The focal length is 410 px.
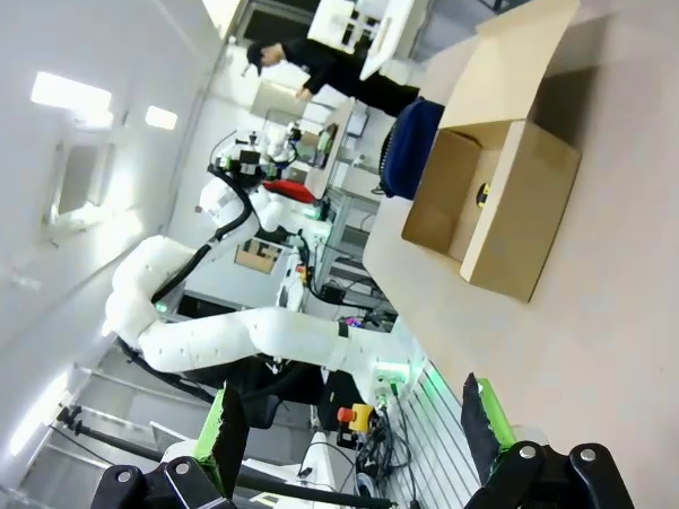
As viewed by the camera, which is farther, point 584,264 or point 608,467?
point 584,264

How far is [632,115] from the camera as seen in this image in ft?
1.08

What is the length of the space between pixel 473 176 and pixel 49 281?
10.046ft

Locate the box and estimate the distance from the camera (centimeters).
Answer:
(515, 219), 40.4 centimeters

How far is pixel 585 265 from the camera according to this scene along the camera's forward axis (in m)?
0.36

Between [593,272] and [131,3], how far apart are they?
3.36 meters

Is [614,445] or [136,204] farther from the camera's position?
[136,204]

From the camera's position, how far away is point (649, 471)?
0.21 m

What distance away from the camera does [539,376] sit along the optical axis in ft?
1.24

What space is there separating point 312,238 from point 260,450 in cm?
237.2

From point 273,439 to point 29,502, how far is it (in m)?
2.52

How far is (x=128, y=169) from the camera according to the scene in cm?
363.2

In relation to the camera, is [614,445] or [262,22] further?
[262,22]

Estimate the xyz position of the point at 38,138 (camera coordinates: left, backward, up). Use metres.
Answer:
(1.825, -1.956, 0.723)

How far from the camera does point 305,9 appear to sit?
534.6 cm

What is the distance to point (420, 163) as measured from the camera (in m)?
0.80

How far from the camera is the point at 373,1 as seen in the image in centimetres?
412.4

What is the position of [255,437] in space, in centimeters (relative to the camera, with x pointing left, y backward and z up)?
(85.2, -381.7, -184.2)
